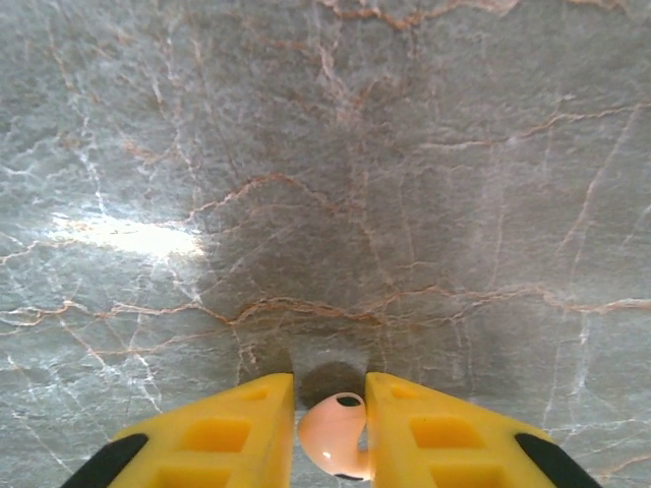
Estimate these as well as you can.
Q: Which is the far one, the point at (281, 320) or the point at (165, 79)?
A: point at (281, 320)
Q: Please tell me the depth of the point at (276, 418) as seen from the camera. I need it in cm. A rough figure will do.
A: 7
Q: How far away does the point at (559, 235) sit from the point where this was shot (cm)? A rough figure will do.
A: 7
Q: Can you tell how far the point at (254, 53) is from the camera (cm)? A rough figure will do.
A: 6
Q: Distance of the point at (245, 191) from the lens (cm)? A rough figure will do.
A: 7
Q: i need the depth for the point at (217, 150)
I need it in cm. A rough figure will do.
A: 7
